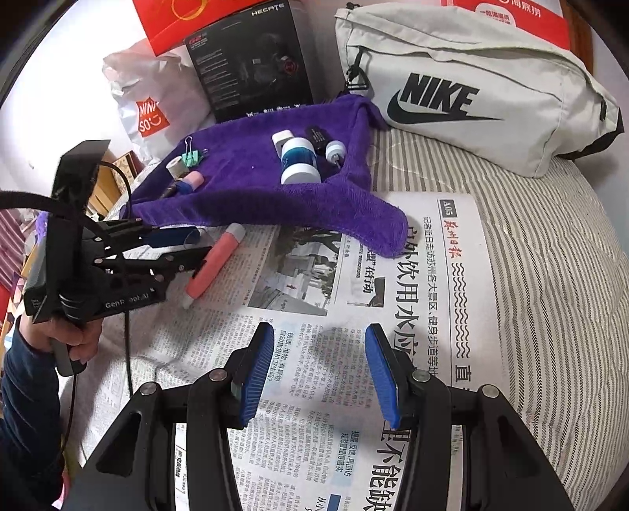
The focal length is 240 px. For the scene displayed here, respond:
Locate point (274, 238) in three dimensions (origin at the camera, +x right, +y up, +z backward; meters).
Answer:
(-0.039, 0.025, -0.206)

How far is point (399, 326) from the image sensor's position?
0.14m

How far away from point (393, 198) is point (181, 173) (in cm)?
31.3

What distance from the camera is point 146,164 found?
1.447 feet

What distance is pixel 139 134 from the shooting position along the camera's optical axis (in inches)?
13.85

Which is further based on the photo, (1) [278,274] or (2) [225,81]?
(2) [225,81]

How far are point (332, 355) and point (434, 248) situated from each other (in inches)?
4.12

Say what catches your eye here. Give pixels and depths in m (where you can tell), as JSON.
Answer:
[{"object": "white Miniso bag", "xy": [149, 114], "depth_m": 0.305}, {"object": "striped bed cover", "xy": [550, 275]}, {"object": "grey Nike bag", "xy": [472, 87], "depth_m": 0.160}, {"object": "newspaper", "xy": [393, 315], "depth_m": 0.146}]

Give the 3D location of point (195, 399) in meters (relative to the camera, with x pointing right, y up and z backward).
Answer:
(-0.039, -0.042, -0.061)

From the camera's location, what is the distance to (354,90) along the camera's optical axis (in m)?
0.25

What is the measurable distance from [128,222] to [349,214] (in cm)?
20.8

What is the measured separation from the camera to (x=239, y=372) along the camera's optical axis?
7.7cm

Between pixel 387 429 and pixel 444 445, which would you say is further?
pixel 387 429

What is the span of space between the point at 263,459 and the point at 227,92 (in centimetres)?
52.1

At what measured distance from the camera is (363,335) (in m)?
0.14

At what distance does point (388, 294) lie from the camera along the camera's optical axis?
155 millimetres

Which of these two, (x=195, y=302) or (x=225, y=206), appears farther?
(x=225, y=206)

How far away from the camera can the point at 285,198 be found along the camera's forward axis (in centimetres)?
18.7
